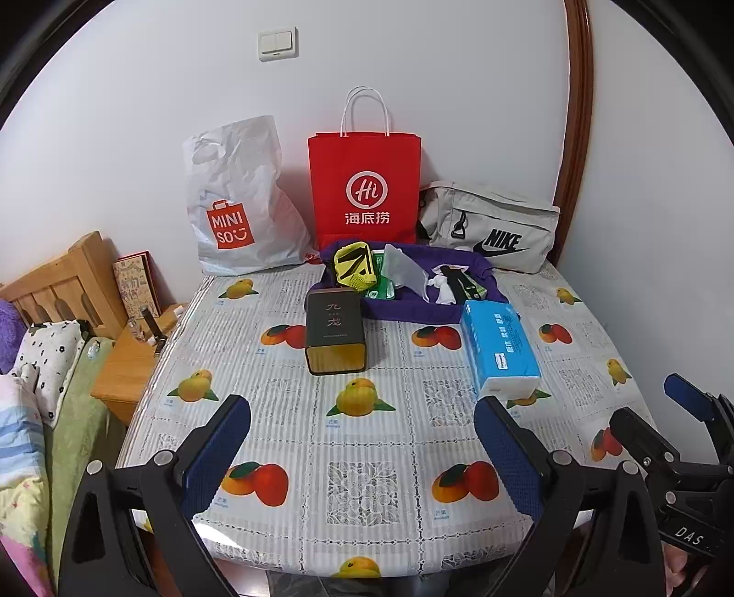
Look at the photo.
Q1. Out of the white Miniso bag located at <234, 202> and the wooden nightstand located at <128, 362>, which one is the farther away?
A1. the wooden nightstand

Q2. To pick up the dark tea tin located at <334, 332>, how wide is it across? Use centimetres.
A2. 7.8 cm

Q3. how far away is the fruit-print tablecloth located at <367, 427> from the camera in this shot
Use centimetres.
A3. 33.5 cm

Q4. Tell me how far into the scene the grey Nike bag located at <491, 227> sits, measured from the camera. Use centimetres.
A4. 55.7 cm

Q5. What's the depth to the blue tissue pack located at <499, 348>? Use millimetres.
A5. 354 mm

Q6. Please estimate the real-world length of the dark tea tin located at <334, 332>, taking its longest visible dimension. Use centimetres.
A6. 13.2 cm

